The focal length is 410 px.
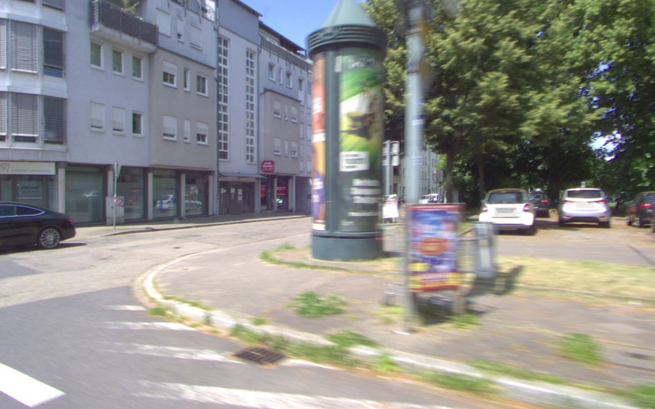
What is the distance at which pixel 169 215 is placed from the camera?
2304cm

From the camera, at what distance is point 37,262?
9.19 m

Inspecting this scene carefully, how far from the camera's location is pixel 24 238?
11228 mm

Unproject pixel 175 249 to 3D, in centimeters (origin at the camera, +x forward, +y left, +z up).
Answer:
(1223, 461, -130)

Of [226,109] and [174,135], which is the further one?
[226,109]

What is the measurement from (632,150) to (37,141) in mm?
30645

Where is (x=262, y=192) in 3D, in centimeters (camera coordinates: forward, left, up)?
(3117, 499, 90)

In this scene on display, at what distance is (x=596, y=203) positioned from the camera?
55.7 ft

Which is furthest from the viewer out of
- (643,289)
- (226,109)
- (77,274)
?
(226,109)

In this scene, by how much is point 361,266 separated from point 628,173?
24.0 m

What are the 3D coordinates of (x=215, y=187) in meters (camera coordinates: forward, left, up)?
(25.74, 7.13, 1.03)

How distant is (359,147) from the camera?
7958mm

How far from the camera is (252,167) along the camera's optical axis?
29095 mm

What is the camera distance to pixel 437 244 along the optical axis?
433 centimetres

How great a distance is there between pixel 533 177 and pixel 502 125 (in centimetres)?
2372

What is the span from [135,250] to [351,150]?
7.47 m

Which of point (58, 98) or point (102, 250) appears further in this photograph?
point (58, 98)

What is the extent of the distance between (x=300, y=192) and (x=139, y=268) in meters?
29.6

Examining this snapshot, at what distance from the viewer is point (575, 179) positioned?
1307 inches

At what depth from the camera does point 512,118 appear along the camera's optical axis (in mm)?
16487

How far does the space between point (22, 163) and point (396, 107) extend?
15.9 m

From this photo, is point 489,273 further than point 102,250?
No

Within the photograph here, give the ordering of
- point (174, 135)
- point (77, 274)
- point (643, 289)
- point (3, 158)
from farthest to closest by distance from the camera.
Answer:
point (174, 135), point (3, 158), point (77, 274), point (643, 289)
